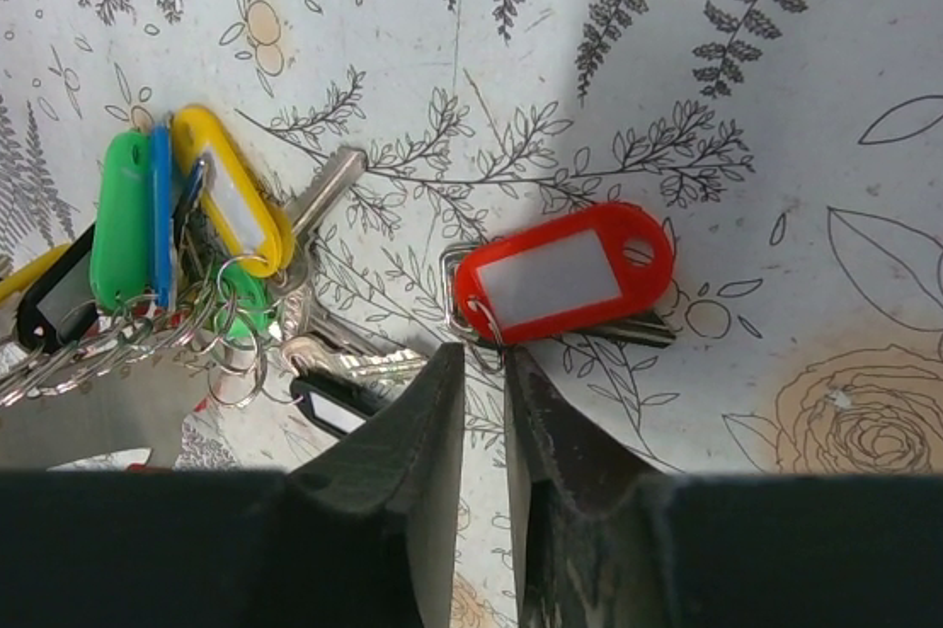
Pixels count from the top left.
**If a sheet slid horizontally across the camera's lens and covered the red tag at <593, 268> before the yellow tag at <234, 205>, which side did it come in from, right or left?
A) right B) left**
A

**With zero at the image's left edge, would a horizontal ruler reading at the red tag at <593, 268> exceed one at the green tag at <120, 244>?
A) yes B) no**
A

